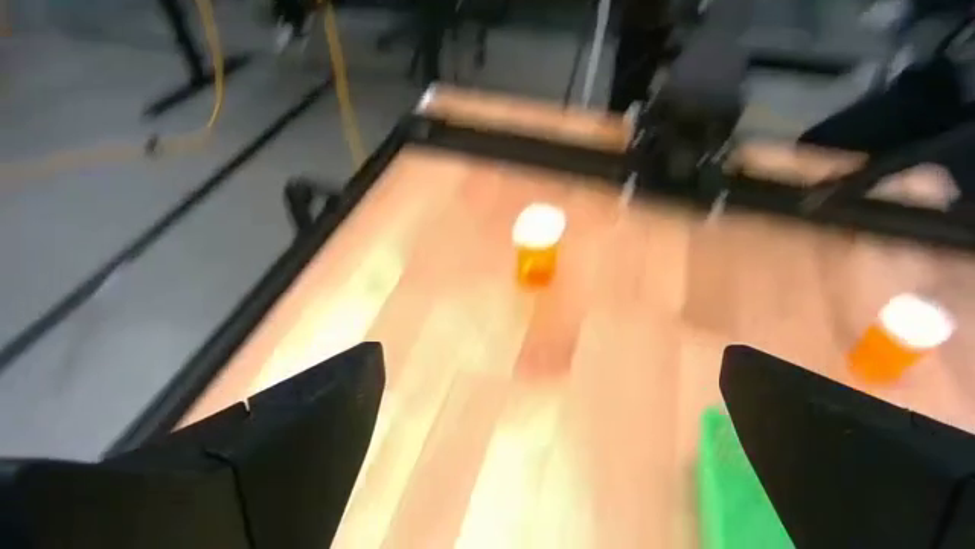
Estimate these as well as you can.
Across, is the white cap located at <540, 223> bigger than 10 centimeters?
No

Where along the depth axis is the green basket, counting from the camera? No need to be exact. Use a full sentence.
From the viewpoint of this photo, the green basket is 35 centimeters away.

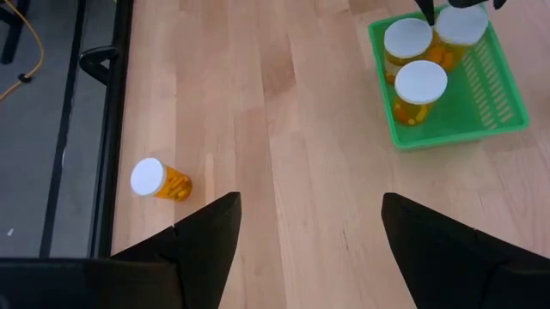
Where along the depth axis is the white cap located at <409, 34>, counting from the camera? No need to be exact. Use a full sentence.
From the viewpoint of this photo, the white cap located at <409, 34> is 28 centimeters away.

